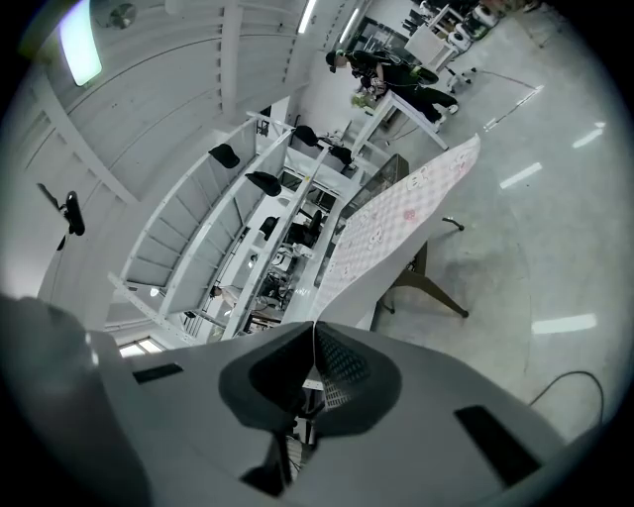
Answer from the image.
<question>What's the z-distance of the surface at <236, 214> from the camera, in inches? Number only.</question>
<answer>46.7</answer>
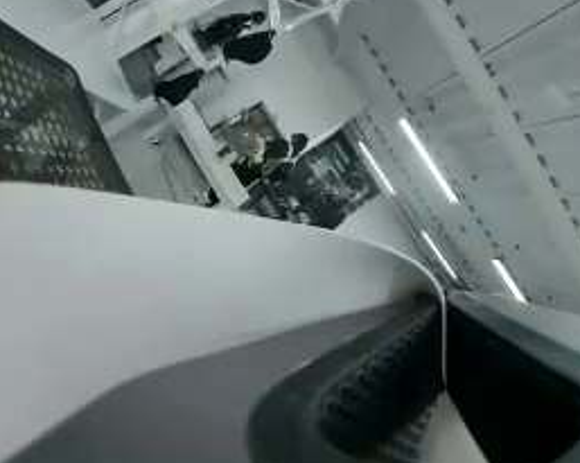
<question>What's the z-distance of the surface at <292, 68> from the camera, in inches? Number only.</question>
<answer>142.9</answer>
